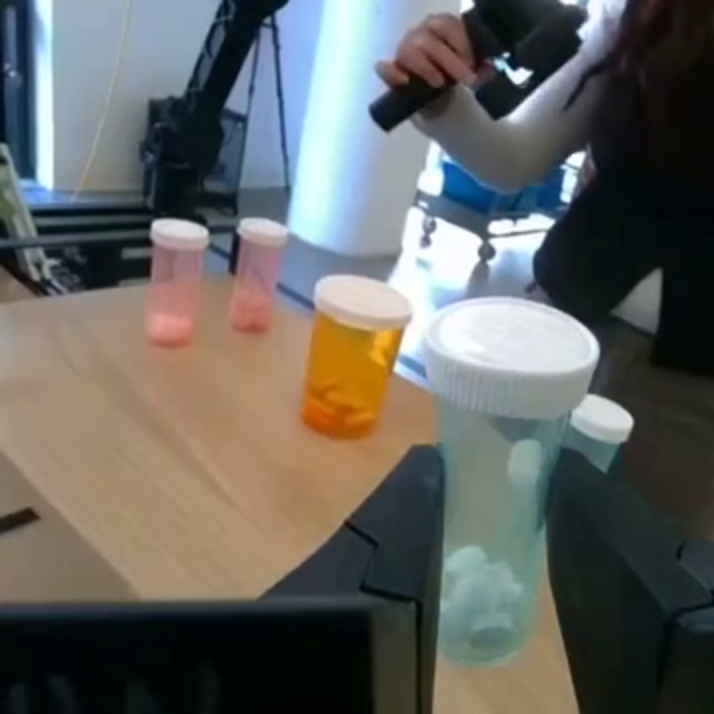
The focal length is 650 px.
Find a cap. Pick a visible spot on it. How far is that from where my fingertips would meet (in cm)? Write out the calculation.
Where the fingertips would meet: at (493, 475), depth ≈ 11.0 cm
Cap: at (511, 351), depth ≈ 9.3 cm
Ahead = object depth − fingertip depth = 9.3 − 11.0 = -1.7 cm
Right of the fingertips ≈ 0.1 cm
Down from the fingertips ≈ -2.1 cm
Total distance = √(ahead² + right² + down²) = √((-1.7)² + 0.1² + (-2.1)²) = 2.7 cm
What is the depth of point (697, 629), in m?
0.05
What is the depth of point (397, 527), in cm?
7.4
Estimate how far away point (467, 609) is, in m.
0.11
